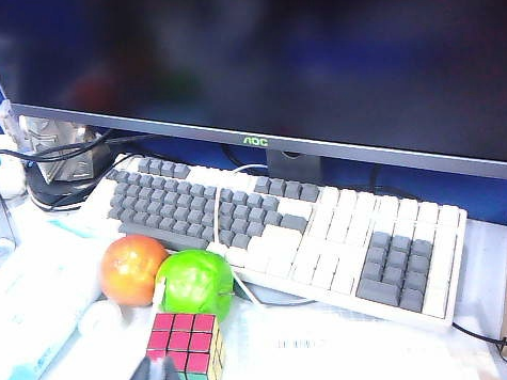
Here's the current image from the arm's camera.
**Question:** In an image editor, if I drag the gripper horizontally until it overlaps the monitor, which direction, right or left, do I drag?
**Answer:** Right

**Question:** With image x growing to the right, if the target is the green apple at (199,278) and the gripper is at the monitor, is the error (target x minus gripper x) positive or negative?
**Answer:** Negative

